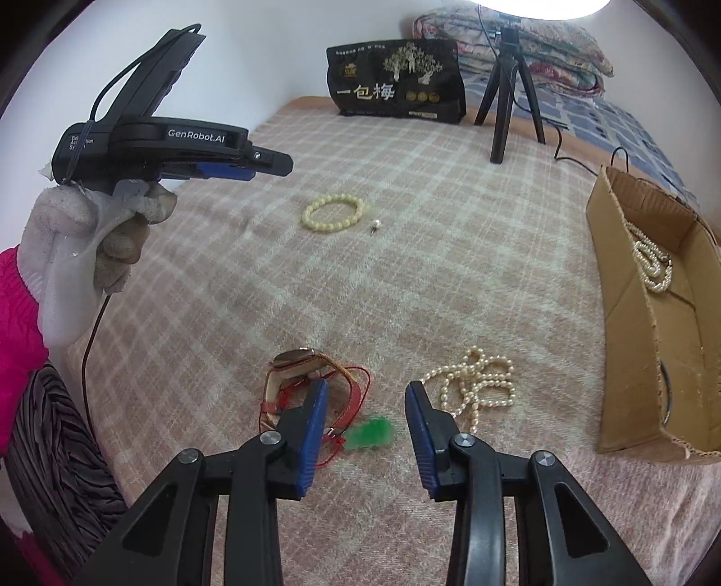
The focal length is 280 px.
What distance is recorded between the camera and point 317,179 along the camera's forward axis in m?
0.298

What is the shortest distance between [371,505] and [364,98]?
53.8 centimetres

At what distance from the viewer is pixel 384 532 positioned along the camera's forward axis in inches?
4.69

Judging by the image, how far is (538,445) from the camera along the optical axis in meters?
0.127

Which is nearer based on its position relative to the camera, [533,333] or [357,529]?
[357,529]

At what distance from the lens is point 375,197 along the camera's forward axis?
0.262 metres

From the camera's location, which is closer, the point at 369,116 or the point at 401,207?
the point at 401,207

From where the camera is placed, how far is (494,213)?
227 millimetres

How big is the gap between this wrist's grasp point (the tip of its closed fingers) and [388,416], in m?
0.038

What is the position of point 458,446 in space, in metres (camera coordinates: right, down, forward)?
(0.028, 0.040, 0.072)

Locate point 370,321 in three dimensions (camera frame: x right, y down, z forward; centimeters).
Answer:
(0.5, 0.6, 19.0)

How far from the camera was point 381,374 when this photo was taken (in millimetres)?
170

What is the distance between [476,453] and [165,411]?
0.761ft

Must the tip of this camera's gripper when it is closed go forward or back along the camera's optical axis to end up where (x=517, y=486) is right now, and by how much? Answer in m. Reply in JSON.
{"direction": "back", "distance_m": 0.068}

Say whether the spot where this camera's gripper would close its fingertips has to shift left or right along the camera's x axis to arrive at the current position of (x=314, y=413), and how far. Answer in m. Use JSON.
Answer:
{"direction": "left", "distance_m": 0.018}

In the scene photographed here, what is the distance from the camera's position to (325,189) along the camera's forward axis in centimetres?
28.3

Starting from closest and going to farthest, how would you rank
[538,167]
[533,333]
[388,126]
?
[533,333] → [538,167] → [388,126]

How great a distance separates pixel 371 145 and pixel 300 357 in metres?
0.309

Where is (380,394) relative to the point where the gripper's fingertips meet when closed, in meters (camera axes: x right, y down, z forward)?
(0.010, 0.013, 0.034)

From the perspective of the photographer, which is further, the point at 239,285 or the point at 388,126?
the point at 388,126

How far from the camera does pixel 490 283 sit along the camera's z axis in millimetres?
189

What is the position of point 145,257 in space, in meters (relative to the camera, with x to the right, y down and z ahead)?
(-0.310, -0.080, 0.300)

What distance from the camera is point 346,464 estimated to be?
0.144m

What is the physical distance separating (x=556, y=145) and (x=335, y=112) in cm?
40.6

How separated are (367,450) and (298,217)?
0.221 meters

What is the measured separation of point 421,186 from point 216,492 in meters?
0.292

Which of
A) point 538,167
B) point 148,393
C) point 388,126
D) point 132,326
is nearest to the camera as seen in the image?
point 148,393
